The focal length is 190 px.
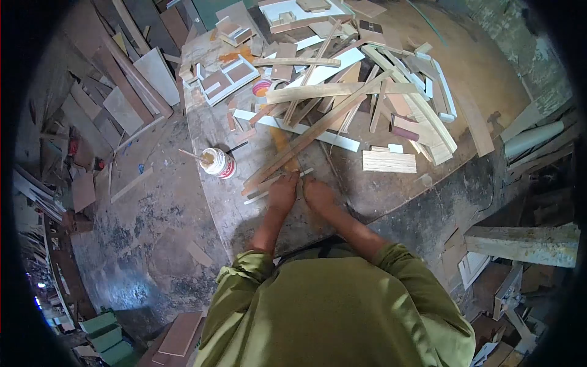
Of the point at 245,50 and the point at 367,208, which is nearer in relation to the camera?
the point at 367,208

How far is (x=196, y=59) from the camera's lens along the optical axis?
2.306 ft

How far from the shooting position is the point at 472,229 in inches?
50.47

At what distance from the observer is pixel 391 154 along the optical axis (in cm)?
54.0

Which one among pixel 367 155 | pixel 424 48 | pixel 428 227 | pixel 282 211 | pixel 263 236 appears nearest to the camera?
pixel 263 236

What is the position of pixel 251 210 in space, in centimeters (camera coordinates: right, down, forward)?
(-16.0, 9.2, 59.6)

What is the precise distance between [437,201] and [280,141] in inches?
62.66

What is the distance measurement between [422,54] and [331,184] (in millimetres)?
778

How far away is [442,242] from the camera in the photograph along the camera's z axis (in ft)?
4.480

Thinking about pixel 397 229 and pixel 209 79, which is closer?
pixel 209 79

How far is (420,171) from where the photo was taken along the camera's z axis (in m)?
0.536

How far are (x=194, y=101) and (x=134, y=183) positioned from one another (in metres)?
1.809

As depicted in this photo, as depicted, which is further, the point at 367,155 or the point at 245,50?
the point at 245,50

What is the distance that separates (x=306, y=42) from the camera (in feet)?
1.991

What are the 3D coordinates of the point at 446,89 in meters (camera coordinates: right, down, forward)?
(0.632, -0.399, 0.550)

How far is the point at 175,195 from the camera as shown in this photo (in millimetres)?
1539

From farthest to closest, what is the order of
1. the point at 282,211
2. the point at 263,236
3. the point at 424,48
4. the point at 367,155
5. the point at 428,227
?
the point at 428,227 → the point at 424,48 → the point at 367,155 → the point at 282,211 → the point at 263,236

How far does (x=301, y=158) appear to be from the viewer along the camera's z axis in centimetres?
60.0

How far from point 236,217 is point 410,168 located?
0.592m

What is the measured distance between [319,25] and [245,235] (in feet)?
3.028

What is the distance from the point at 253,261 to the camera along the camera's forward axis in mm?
348

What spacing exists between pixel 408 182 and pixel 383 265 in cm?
31.9

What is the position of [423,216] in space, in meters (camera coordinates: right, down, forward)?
(1.098, 0.303, 1.396)
